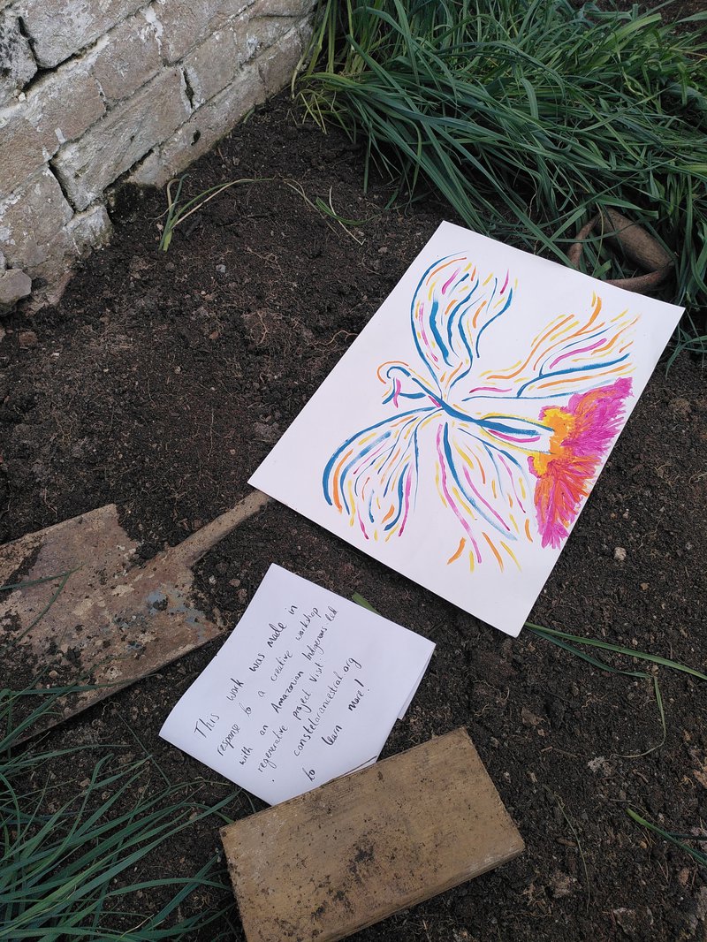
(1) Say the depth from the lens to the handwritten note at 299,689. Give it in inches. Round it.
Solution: Its depth is about 33 in.
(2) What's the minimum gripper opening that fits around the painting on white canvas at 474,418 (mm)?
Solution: 296 mm
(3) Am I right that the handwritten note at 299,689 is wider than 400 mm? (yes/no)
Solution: no
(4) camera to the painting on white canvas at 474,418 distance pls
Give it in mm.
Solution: The painting on white canvas at 474,418 sits about 948 mm away.
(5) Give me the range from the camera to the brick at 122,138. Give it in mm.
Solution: 987 mm, roughly.
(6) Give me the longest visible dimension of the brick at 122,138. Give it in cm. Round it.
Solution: Around 17 cm long.
